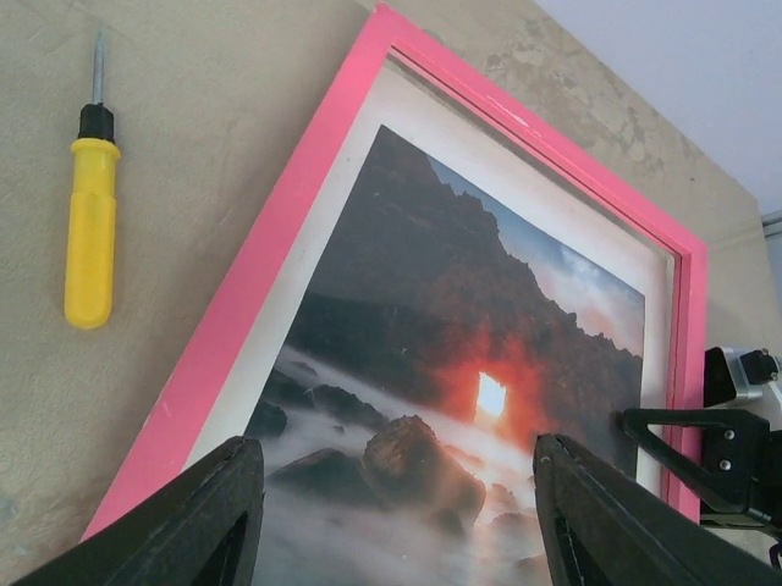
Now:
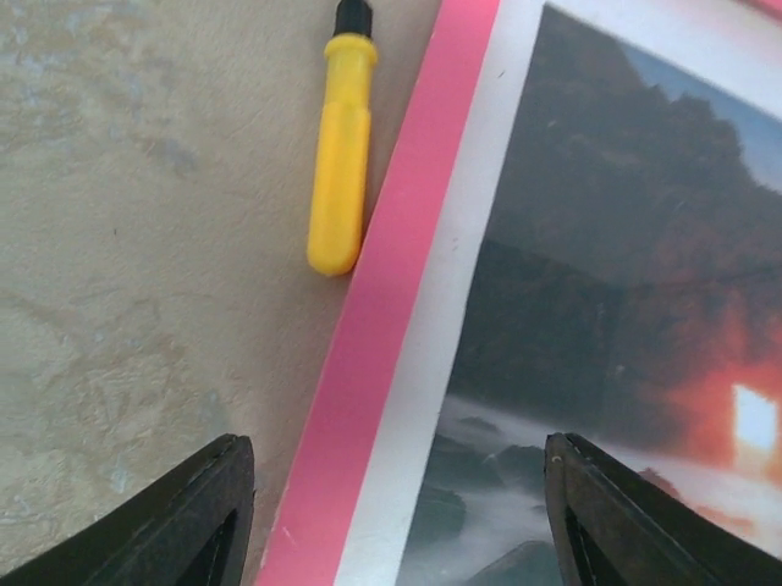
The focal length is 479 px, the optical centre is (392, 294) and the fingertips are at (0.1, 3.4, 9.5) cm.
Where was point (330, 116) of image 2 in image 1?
[78, 202]
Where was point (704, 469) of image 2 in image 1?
[453, 421]
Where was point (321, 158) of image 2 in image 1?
[72, 235]
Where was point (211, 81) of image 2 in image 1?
out of view
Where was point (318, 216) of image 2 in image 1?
[72, 282]
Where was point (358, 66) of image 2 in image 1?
[102, 162]
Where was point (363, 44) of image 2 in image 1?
[106, 145]
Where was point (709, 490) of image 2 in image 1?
[455, 435]
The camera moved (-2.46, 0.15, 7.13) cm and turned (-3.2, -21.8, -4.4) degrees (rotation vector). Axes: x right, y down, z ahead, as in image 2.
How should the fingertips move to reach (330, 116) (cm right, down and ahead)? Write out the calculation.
Same point in image 1: (78, 202)
Lens distortion: small
Without the rotation = (78, 202) rotated by (3.2, 21.8, 4.4) degrees = (300, 175)
Shift in y = 175 - 116 = 59 px
Pixels from centre = 175 - 294 = -119 px
Depth = (focal length * move down - pixels from centre * move ahead) / shift = (479 * 0.15 - (-119) * 7.13) / 59 = (71.85 - (-848.47)) / 59 = 920.32 / 59 = 15.6 cm
Right of the camera = (x - centre x) * depth / focal length = (330 - 392) * 15.6 / 479 = -2.0 cm
Down from the camera = (y - centre y) * depth / focal length = (116 - 294) * 15.6 / 479 = -5.8 cm
From the fingertips = (right, down, depth) - fingertips = (-2.0, -5.8, 15.6) - (0.1, 3.4, 9.5) = (-2.1, -9.2, 6.1) cm
Between the fingers? no
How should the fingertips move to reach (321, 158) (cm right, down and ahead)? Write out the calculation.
Same point in image 1: (72, 235)
Lens distortion: small
Without the rotation = (72, 235) rotated by (3.2, 21.8, 4.4) degrees = (294, 204)
Shift in y = 204 - 158 = 46 px
Pixels from centre = 204 - 294 = -90 px
Depth = (focal length * move down - pixels from centre * move ahead) / shift = (479 * 0.15 - (-90) * 7.13) / 46 = (71.85 - (-641.7)) / 46 = 713.55 / 46 = 15.5 cm
Right of the camera = (x - centre x) * depth / focal length = (321 - 392) * 15.5 / 479 = -2.3 cm
Down from the camera = (y - centre y) * depth / focal length = (158 - 294) * 15.5 / 479 = -4.4 cm
From the fingertips = (right, down, depth) - fingertips = (-2.3, -4.4, 15.5) - (0.1, 3.4, 9.5) = (-2.4, -7.8, 6.0) cm
Between the fingers? no
